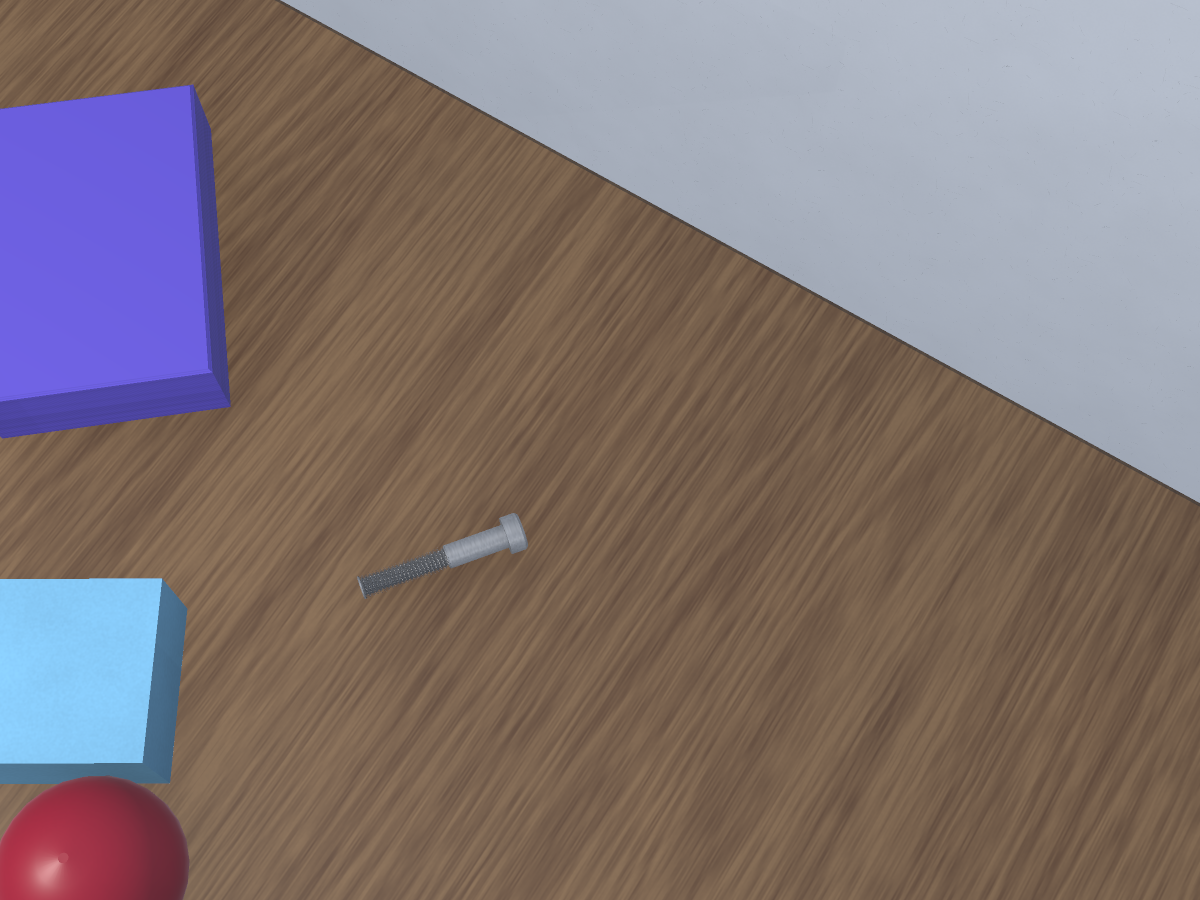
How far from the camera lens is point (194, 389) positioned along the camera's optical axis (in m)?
0.381

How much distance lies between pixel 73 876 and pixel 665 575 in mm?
149

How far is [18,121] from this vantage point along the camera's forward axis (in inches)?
15.75

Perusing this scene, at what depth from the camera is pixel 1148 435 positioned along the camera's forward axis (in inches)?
32.42

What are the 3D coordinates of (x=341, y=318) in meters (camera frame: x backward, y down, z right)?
(-0.403, -0.034, -0.067)

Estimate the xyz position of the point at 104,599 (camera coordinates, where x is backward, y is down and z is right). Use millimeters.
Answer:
(-349, 34, -111)

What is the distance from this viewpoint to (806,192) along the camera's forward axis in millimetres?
818

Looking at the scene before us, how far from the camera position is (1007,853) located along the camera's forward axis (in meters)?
0.352

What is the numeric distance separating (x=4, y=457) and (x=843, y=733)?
217 millimetres

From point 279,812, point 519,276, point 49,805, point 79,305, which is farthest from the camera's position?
point 519,276

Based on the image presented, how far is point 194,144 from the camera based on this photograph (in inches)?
15.67

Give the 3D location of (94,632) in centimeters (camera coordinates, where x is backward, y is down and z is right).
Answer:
(-34.6, 4.1, -11.3)

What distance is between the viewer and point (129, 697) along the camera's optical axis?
1.118 feet

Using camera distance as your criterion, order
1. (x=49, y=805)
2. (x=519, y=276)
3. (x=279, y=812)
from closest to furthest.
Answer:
(x=49, y=805), (x=279, y=812), (x=519, y=276)

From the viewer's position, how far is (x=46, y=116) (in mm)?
401

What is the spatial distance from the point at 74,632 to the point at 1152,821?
24.8cm

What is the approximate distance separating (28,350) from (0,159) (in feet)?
0.184

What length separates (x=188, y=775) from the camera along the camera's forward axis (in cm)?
35.8

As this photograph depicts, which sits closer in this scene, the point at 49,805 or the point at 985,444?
the point at 49,805

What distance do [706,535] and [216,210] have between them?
0.517 ft

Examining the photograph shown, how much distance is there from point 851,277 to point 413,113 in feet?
1.558

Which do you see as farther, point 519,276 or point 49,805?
point 519,276
